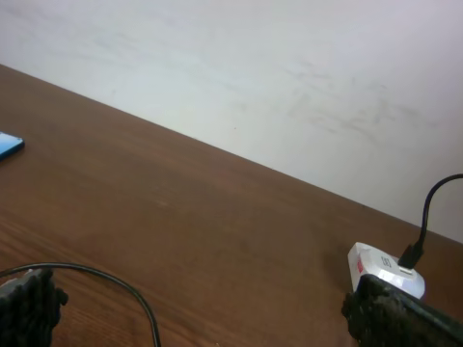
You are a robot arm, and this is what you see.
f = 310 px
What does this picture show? A brown wooden surface against a pale wall, with a small white device with a black cable at the right, another black cable at the lower left, a blue object at the left edge, and dark gripper fingers at the bottom corners.
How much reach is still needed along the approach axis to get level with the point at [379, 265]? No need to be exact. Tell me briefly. 20 centimetres from the fingertips.
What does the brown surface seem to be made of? It seems to be made of wood.
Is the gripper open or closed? It is open.
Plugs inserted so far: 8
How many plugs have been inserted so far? 8 plugs
